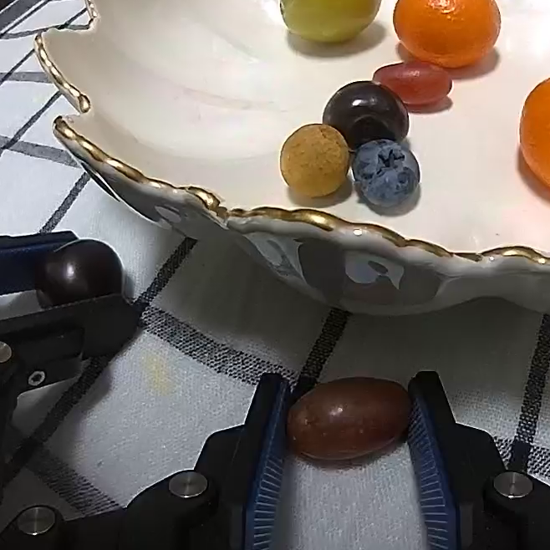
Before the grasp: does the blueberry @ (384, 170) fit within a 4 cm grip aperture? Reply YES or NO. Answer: YES
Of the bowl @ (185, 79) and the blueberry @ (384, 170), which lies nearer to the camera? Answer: The blueberry
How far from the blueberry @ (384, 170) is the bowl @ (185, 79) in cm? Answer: Approximately 10.1 cm
